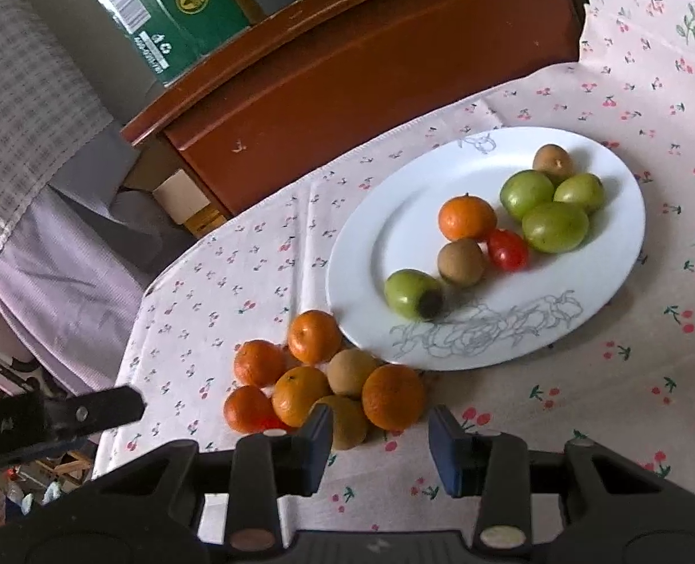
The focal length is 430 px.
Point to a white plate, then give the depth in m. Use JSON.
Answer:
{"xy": [382, 250], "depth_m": 0.287}

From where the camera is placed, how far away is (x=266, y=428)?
8.91 inches

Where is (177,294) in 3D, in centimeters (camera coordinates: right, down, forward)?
(-18.3, 1.1, 43.3)

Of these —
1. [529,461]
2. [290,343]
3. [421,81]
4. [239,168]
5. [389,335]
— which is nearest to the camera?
[529,461]

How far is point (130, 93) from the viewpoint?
0.70 meters

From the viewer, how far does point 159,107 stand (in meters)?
0.37

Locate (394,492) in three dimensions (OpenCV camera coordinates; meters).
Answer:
(0.020, 0.094, 0.173)

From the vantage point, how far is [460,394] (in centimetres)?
19.1

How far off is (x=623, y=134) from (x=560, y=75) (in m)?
0.12

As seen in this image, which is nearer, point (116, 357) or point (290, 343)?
point (290, 343)

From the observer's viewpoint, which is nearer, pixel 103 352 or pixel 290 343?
pixel 290 343

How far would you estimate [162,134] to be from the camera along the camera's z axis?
15.95 inches

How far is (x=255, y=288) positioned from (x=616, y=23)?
1.282ft

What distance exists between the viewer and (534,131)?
274 mm

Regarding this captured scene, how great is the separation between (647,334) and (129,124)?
46.2cm

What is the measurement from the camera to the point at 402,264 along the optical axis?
0.27 metres

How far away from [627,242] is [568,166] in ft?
0.22

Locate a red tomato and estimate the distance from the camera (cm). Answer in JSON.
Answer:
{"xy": [508, 250], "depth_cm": 20.9}

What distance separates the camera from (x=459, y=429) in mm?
103
